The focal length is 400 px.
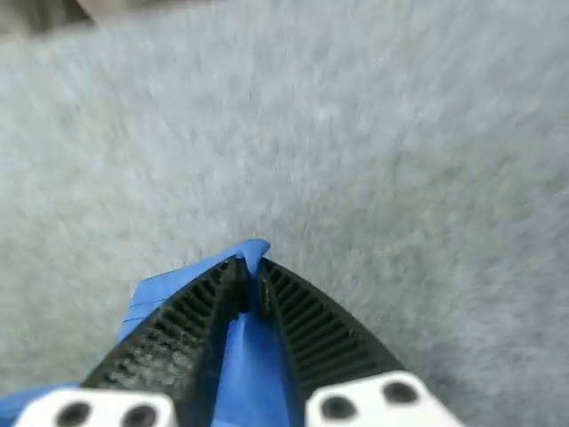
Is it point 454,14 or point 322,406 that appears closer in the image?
point 322,406

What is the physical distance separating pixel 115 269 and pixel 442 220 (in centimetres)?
21.3

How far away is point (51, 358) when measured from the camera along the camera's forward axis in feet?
0.89

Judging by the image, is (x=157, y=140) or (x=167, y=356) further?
(x=157, y=140)

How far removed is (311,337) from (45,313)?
25.1 cm

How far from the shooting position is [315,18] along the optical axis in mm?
287

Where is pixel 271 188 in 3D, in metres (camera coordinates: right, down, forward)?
(-0.005, -0.013, 0.263)

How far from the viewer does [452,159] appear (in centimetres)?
24.1

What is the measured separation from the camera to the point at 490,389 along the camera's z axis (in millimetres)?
212

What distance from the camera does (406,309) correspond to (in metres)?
0.23

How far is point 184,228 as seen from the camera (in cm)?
27.1

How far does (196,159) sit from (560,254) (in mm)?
225

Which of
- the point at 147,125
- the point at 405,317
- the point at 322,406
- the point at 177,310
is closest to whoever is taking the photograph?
the point at 322,406

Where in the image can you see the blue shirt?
[254,357]

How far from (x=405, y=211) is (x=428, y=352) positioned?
80 millimetres

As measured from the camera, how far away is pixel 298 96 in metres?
0.27

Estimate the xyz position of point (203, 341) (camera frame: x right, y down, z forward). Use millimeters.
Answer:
(-18, 32, 97)

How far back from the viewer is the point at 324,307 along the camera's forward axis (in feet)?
0.36
